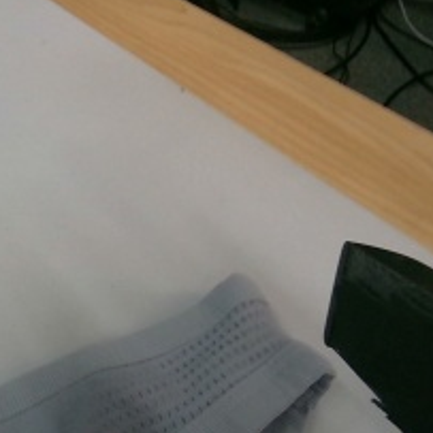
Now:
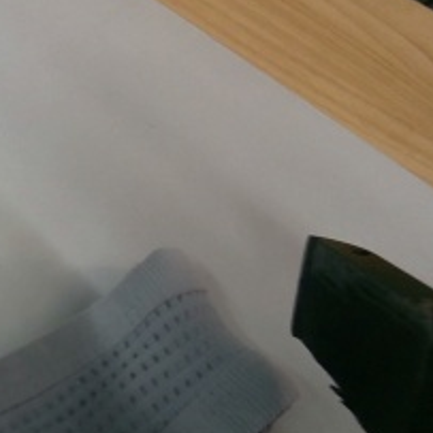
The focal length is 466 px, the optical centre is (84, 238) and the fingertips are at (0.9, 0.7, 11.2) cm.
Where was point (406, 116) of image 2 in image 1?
[416, 208]
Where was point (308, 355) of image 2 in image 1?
[344, 366]
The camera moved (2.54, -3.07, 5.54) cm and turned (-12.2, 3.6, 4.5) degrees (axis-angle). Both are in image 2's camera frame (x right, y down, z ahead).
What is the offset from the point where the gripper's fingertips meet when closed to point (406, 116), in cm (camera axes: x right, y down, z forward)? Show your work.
In image 1: (416, 208)
Lens distortion: small
Corrected for the turn = (416, 208) rotated by (12.2, -3.6, -4.5) degrees = (379, 84)
Shift in y = 84 - 116 = -32 px
Pixels from centre = 84 - 238 = -154 px
Depth = (focal length × move down - pixels from centre × move ahead) / shift = (466 × (-3.07) - (-154) × 5.54) / (-32) = (-1430.62 - (-853.16)) / (-32) = -577.46 / (-32) = 18.0 cm
Right of the camera ≈ 12.6 cm
Down from the camera ≈ -4.8 cm
Offset = (right, down, depth) - fingertips = (12.6, -4.8, 18.0) - (0.9, 0.7, 11.2) = (11.7, -5.5, 6.8) cm
Between the fingers? no
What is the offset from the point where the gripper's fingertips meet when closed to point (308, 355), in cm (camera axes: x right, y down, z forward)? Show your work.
In image 1: (344, 366)
Lens distortion: small
Corrected for the turn = (344, 366) rotated by (12.2, -3.6, -4.5) degrees = (305, 243)
Shift in y = 243 - 355 = -112 px
Pixels from centre = 243 - 238 = 5 px
Depth = (focal length × move down - pixels from centre × move ahead) / shift = (466 × (-3.07) - 5 × 5.54) / (-112) = (-1430.62 - 27.7) / (-112) = -1458.32 / (-112) = 13.0 cm
Right of the camera = (x - centre x) × depth / focal length = (308 - 84) × 13.0 / 466 = 6.2 cm
Down from the camera = (y - centre y) × depth / focal length = (355 - 238) × 13.0 / 466 = 3.3 cm
Offset = (right, down, depth) - fingertips = (6.2, 3.3, 13.0) - (0.9, 0.7, 11.2) = (5.3, 2.6, 1.8) cm
Between the fingers? no
